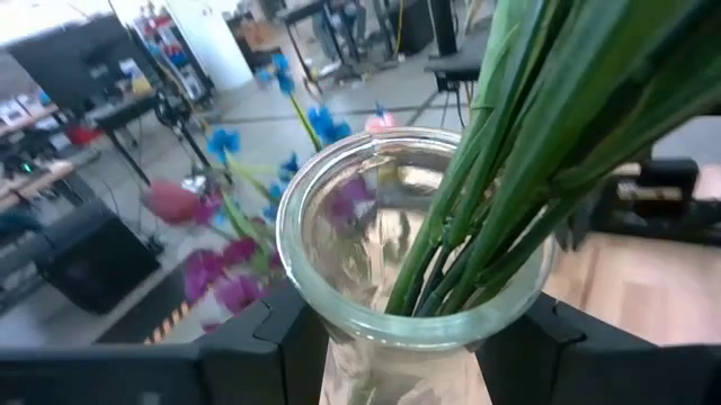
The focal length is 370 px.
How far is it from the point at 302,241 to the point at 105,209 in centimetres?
277.5

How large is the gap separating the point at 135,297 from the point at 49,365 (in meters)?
2.723

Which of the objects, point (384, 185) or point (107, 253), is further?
point (107, 253)

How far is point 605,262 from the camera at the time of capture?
1.976 ft

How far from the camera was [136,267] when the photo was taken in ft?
7.828

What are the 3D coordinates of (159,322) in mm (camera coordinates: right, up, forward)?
(-1159, -657, 2050)

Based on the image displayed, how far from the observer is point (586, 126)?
0.052 metres

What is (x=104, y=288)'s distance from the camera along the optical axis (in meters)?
2.236

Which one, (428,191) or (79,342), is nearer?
(428,191)

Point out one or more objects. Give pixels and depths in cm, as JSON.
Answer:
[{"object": "carried vase", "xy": [363, 317], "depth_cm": 6.3}]

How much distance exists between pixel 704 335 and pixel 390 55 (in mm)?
4741

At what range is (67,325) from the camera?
2271mm

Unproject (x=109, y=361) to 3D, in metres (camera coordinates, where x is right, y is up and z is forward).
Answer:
(-0.024, -0.015, 0.035)

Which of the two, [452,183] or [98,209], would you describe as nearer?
[452,183]

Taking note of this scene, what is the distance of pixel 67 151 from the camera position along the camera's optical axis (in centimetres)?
319.3

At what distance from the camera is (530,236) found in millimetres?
64

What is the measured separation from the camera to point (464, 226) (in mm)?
69

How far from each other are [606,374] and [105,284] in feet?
9.101
